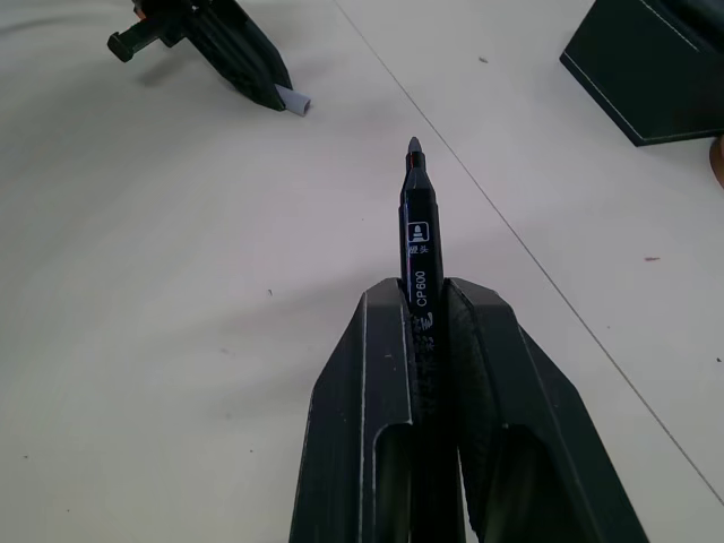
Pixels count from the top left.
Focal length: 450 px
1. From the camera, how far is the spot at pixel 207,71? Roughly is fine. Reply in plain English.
The distance from the camera to the spot at pixel 207,71 is 30 centimeters.
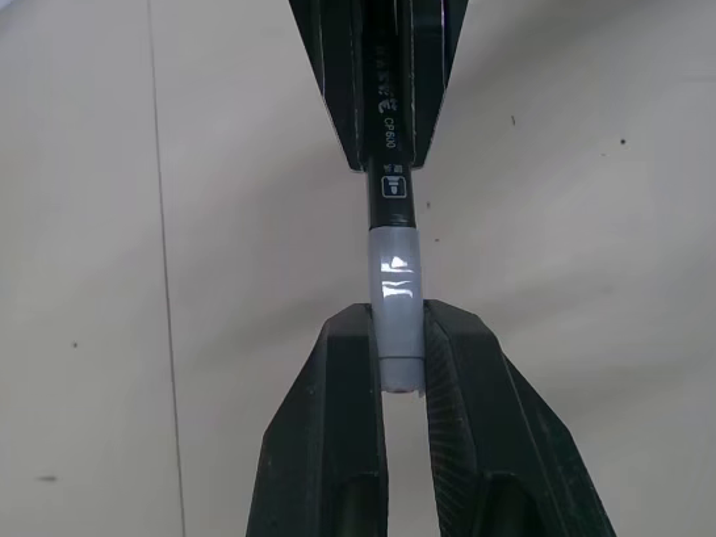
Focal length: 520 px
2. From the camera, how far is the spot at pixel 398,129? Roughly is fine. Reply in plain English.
The distance from the camera to the spot at pixel 398,129 is 10 centimeters.
